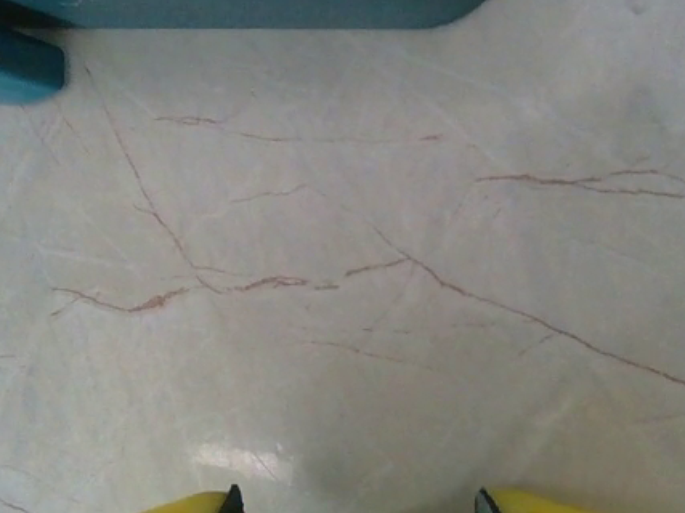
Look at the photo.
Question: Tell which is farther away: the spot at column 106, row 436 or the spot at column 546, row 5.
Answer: The spot at column 106, row 436

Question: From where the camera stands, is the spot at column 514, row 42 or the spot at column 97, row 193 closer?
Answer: The spot at column 514, row 42

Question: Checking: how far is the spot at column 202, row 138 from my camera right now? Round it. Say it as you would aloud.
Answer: Ten centimetres

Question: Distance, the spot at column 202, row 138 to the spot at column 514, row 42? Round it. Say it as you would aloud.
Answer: Five centimetres

